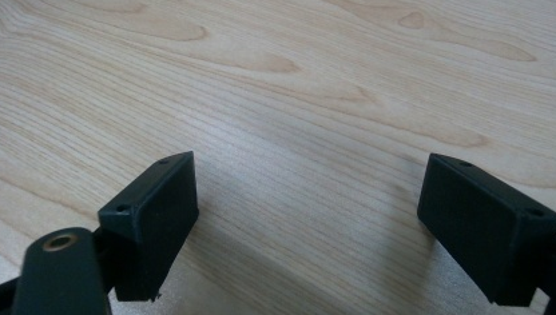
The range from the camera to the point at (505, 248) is 60mm.
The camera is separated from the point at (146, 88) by 130mm.
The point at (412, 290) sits 91mm from the camera.
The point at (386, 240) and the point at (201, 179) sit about 70mm from each other.
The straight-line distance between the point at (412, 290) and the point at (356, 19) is 128mm.
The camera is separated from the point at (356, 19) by 149mm.
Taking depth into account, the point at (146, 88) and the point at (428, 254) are 130mm apart.
